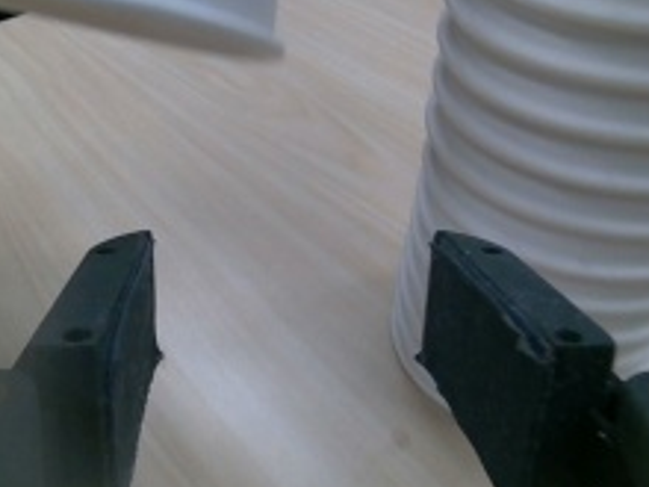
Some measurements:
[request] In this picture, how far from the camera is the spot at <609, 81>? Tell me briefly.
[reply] Looks like 5.3 inches.
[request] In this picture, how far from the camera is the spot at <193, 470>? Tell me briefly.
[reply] Looks like 8.0 inches.
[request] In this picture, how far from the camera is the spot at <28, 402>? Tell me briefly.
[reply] Looks like 2.4 inches.
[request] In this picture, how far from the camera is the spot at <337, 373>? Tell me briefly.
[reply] Looks like 9.2 inches.
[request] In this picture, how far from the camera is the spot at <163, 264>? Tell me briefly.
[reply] Looks like 10.6 inches.
